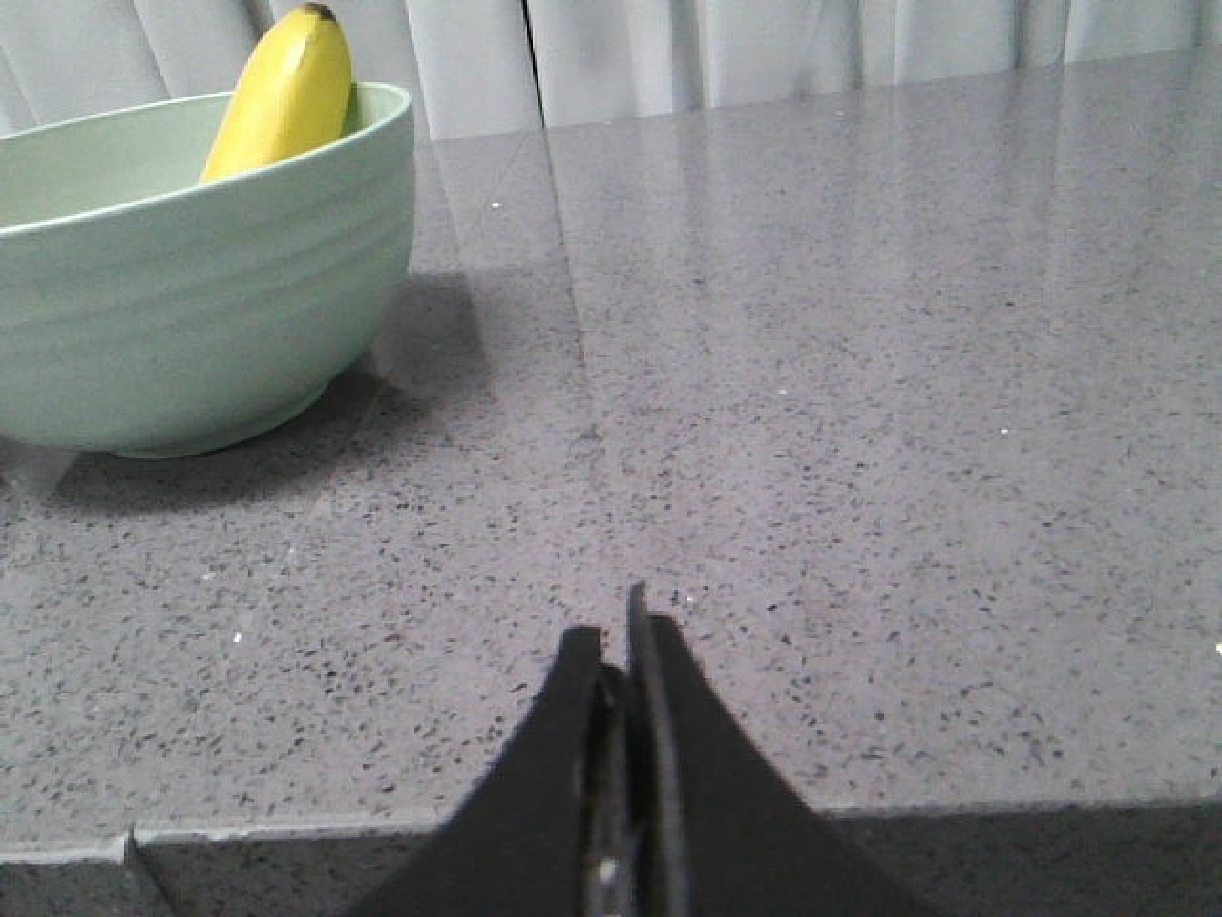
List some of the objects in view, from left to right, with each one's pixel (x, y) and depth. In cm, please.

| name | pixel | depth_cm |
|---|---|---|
| light green bowl | [147, 310] | 25.7 |
| yellow banana | [293, 94] | 35.4 |

